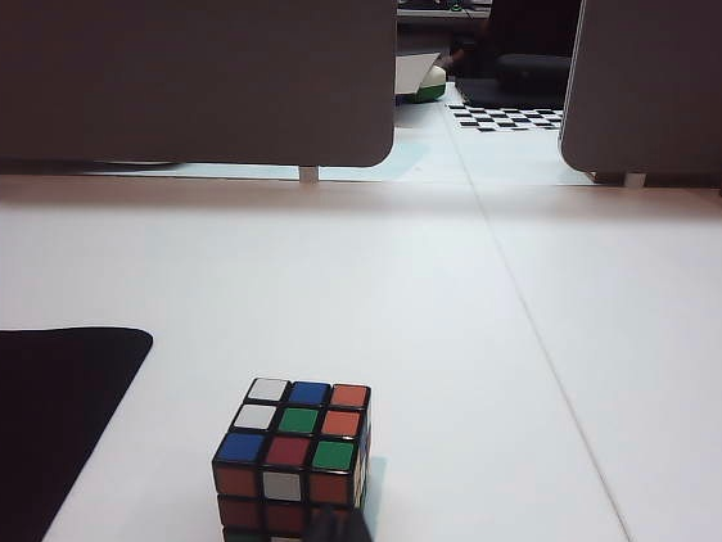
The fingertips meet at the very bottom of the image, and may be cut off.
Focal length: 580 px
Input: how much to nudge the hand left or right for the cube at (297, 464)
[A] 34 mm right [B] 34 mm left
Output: [B]
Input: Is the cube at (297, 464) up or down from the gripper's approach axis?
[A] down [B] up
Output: [A]
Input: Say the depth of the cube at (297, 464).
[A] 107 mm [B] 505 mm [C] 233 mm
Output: [C]
